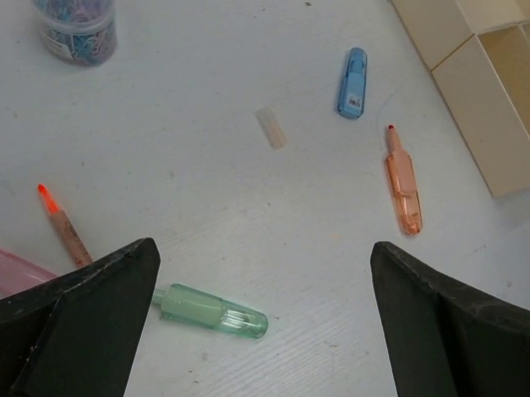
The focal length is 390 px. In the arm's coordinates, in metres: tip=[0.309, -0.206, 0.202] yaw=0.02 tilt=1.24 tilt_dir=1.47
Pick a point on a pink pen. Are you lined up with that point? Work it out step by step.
Pink pen: at (12, 275)
Going straight down, the gripper lands at: (196, 295)
Gap right in the image ≈ -0.127 m
Gap up in the image ≈ 0.008 m
Image right, in the arm's axes = (cos(yaw), sin(yaw)) = (cos(0.02), sin(0.02)) = (1.000, 0.020)
Image up, in the arm's axes = (-sin(yaw), cos(yaw)) = (-0.020, 1.000)
Move = gap right · image right + gap up · image up = -0.127 · (1.000, 0.020) + 0.008 · (-0.020, 1.000) = (-0.127, 0.005) m
New position = tip + move = (0.309, -0.206) + (-0.127, 0.005) = (0.182, -0.201) m
Distance to move = √((-0.127)² + 0.005²) = 0.127 m
Lined up (within 0.02 m)? 0.127 ≥ 0.02, so no
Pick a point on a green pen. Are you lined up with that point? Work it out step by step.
Green pen: at (183, 303)
Going straight down, the gripper lands at: (196, 295)
Gap right in the image ≈ -0.009 m
Gap up in the image ≈ -0.007 m
Image right, in the arm's axes = (cos(yaw), sin(yaw)) = (cos(0.02), sin(0.02)) = (1.000, 0.020)
Image up, in the arm's axes = (-sin(yaw), cos(yaw)) = (-0.020, 1.000)
Move = gap right · image right + gap up · image up = -0.009 · (1.000, 0.020) + (-0.007) · (-0.020, 1.000) = (-0.009, -0.007) m
New position = tip + move = (0.309, -0.206) + (-0.009, -0.007) = (0.300, -0.213) m
Distance to move = √((-0.009)² + (-0.007)²) = 0.011 m
Lined up (within 0.02 m)? 0.011 < 0.02, so yes
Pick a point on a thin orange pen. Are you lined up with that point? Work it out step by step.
Thin orange pen: at (400, 172)
Going straight down, the gripper lands at: (196, 295)
Gap right in the image ≈ 0.196 m
Gap up in the image ≈ 0.129 m
Image right, in the arm's axes = (cos(yaw), sin(yaw)) = (cos(0.02), sin(0.02)) = (1.000, 0.020)
Image up, in the arm's axes = (-sin(yaw), cos(yaw)) = (-0.020, 1.000)
Move = gap right · image right + gap up · image up = 0.196 · (1.000, 0.020) + 0.129 · (-0.020, 1.000) = (0.193, 0.133) m
New position = tip + move = (0.309, -0.206) + (0.193, 0.133) = (0.502, -0.073) m
Distance to move = √(0.193² + 0.133²) = 0.234 m
Lined up (within 0.02 m)? 0.234 ≥ 0.02, so no
